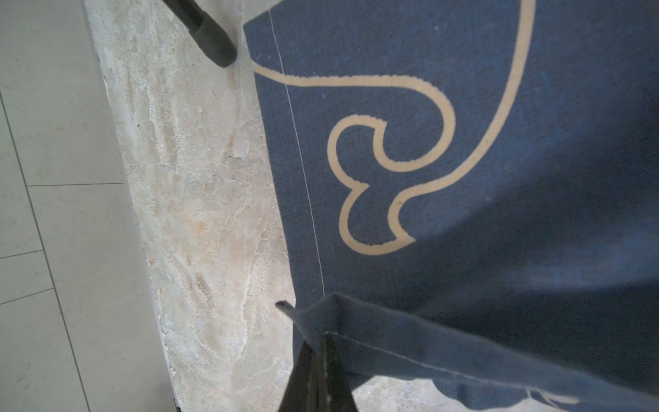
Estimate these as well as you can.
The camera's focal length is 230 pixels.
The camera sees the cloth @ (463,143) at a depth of 92 millimeters.
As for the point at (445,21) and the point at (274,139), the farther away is the point at (274,139).
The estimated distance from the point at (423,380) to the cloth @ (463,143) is 121 millimeters.
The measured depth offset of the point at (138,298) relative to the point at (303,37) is 121 millimeters.
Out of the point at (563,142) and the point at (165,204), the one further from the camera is the point at (165,204).
